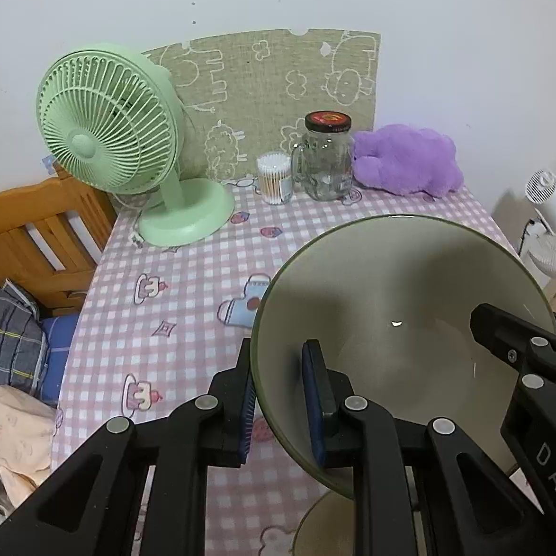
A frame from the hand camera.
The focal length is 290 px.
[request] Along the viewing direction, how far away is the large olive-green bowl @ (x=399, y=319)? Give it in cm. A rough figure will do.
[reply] Maybe 14 centimetres.
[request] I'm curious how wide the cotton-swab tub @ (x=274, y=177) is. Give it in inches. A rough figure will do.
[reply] Something like 2 inches.
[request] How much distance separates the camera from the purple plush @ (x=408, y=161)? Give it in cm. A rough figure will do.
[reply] About 44 centimetres from the camera.
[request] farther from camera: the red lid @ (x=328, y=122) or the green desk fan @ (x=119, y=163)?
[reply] I'd go with the red lid.
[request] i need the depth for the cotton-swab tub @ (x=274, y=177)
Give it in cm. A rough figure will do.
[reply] 44 centimetres from the camera.
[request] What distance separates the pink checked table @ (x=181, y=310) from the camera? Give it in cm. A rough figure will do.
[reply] Approximately 35 centimetres.
